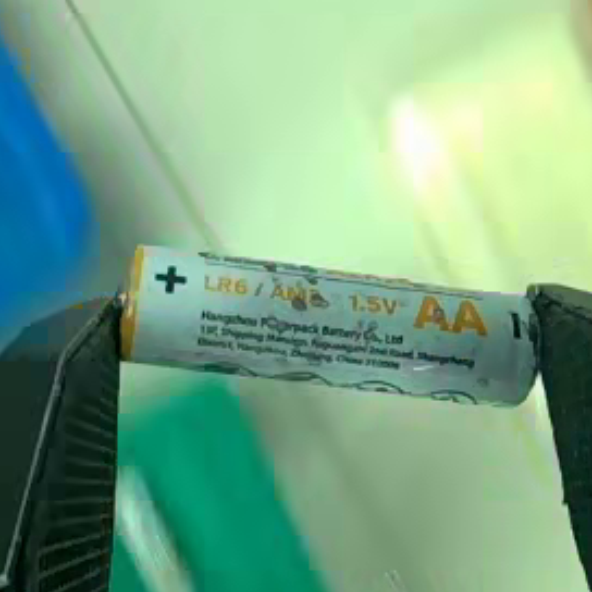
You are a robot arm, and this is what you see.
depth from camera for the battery 0.101 m.
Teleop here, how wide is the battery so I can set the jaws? 0.013 m.
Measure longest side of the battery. 0.048 m.
